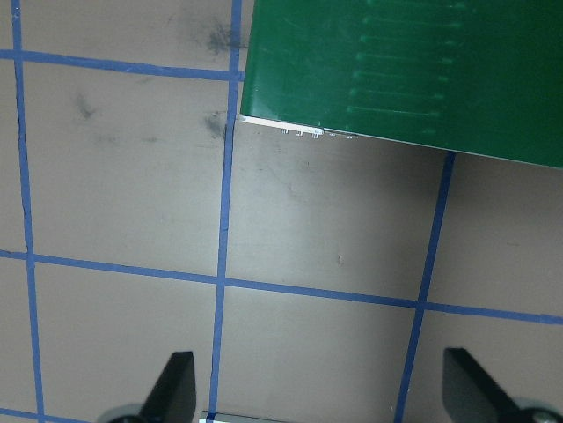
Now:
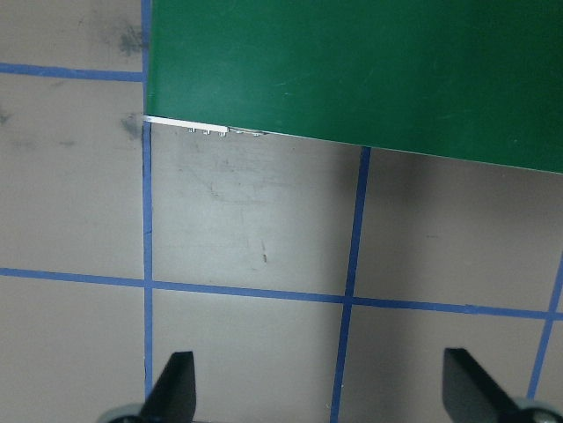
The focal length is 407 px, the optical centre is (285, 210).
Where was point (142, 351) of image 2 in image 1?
[210, 347]
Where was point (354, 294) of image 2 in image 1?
[428, 299]
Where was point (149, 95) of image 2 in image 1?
[245, 95]
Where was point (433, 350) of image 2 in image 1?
[503, 358]
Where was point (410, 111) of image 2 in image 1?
[512, 118]
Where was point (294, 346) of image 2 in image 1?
[362, 349]
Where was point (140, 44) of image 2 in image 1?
[228, 43]
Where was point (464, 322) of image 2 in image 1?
[538, 331]
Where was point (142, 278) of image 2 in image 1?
[215, 274]
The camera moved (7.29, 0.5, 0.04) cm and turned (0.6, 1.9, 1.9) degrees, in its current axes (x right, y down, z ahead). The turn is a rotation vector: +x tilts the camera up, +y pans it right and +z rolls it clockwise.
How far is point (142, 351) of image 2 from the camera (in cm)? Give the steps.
Match in image 1: (210, 347)
Lens distortion: small
Without the rotation = (210, 347) rotated by (-0.6, -1.9, -1.9) degrees = (200, 355)
Parallax in x = 200 - 142 = 58 px
Pixels from centre = 200 - 285 = -85 px
Depth = (focal length × move right - pixels from centre × move ahead) / parallax = (407 × 7.29 - (-85) × 0.04) / 58 = (2967.03 - (-3.4)) / 58 = 2970.43 / 58 = 51.2 cm
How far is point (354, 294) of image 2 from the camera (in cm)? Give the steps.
Match in image 1: (428, 299)
Lens distortion: small
Without the rotation = (428, 299) rotated by (-0.6, -1.9, -1.9) degrees = (416, 298)
Parallax in x = 416 - 354 = 62 px
Pixels from centre = 416 - 285 = 131 px
Depth = (focal length × move right - pixels from centre × move ahead) / parallax = (407 × 7.29 - 131 × 0.04) / 62 = (2967.03 - 5.24) / 62 = 2961.79 / 62 = 47.8 cm
